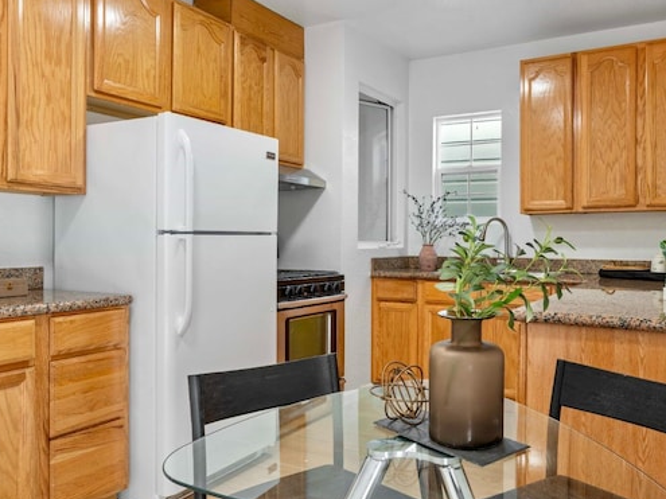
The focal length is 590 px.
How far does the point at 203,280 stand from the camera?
2.75 metres

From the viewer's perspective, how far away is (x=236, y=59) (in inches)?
139

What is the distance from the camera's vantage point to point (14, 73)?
2.49 m

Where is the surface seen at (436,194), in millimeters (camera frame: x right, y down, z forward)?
(861, -457, 4878)

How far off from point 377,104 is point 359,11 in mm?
1050

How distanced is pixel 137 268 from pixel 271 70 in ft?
5.70

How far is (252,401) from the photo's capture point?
157 centimetres

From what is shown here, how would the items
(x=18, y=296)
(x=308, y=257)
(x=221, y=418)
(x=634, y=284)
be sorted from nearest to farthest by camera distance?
(x=221, y=418) < (x=18, y=296) < (x=634, y=284) < (x=308, y=257)

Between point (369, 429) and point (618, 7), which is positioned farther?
point (618, 7)

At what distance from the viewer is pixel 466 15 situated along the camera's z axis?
12.8ft

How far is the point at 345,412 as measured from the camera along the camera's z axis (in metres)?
1.50

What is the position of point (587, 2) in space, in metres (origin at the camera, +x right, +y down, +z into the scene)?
(1.58, -1.54, 3.61)

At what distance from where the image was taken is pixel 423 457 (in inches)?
40.1

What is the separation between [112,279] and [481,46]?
3254 millimetres

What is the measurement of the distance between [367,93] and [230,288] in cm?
220

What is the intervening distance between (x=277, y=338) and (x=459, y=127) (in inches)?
97.9

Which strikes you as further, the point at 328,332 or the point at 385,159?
the point at 385,159

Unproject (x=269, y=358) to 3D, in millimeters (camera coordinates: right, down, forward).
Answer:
(-330, 572, 3128)

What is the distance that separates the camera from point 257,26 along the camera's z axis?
374 centimetres

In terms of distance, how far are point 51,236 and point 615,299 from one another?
8.67 feet

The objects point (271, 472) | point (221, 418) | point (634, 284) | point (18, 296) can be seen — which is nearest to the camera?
point (271, 472)

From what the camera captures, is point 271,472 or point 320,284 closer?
point 271,472

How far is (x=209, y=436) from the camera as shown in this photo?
137 centimetres
